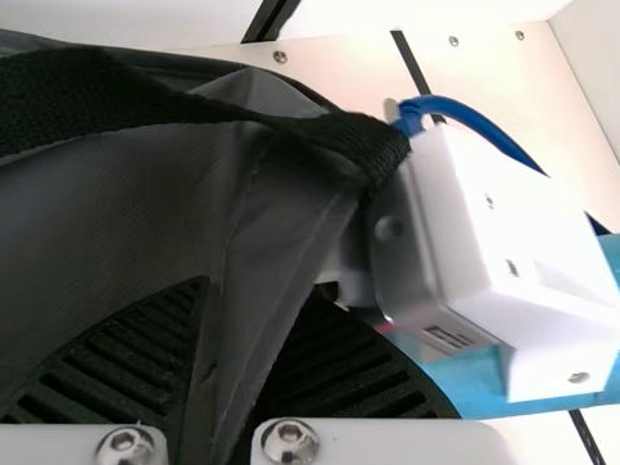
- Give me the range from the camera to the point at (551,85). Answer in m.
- Approximately 0.711 metres.
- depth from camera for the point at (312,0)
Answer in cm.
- Approximately 46.6 centimetres.
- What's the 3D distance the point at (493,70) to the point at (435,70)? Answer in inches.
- Approximately 4.1 inches.
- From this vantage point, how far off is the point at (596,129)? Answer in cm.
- Approximately 73.0 centimetres.
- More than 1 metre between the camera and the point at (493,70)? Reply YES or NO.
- NO.
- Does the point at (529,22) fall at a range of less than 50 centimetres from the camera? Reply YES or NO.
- NO.
